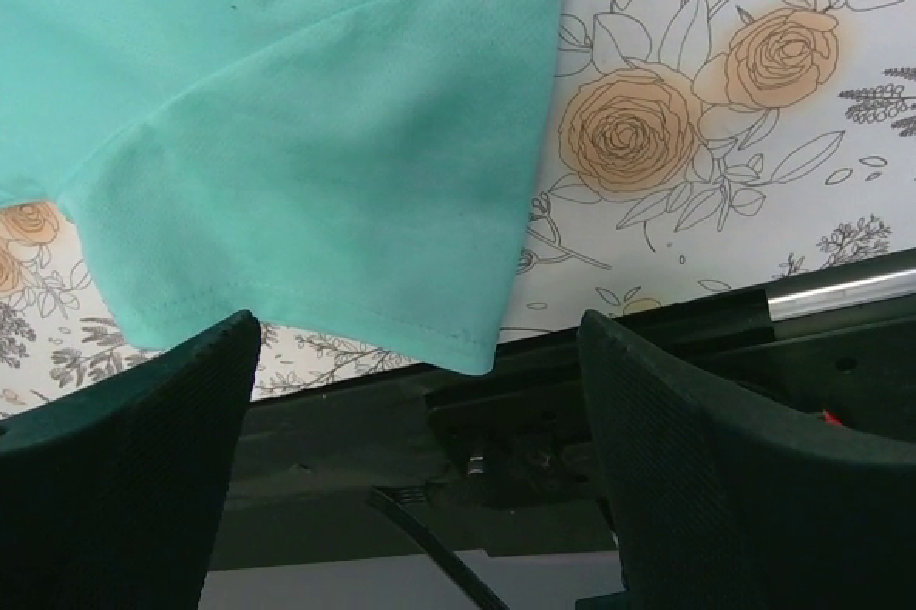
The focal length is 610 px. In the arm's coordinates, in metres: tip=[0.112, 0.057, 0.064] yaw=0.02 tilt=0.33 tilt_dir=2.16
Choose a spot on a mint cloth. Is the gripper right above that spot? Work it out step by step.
Mint cloth: at (272, 77)
Going straight down, the gripper lands at: (451, 208)
Error right in the picture ≈ -0.055 m
Error up in the picture ≈ 0.040 m
Picture right, in the arm's axes = (cos(yaw), sin(yaw)) = (cos(0.02), sin(0.02)) = (1.000, 0.020)
Picture up, in the arm's axes = (-sin(yaw), cos(yaw)) = (-0.020, 1.000)
Move = error right × picture right + error up × picture up = -0.055 × (1.000, 0.020) + 0.040 × (-0.020, 1.000) = (-0.056, 0.039) m
Target = tip + move = (0.112, 0.057) + (-0.056, 0.039) = (0.056, 0.096) m
Length of the move = √((-0.056)² + 0.039²) = 0.068 m
Lined up (within 0.02 m)? 0.068 ≥ 0.02, so no
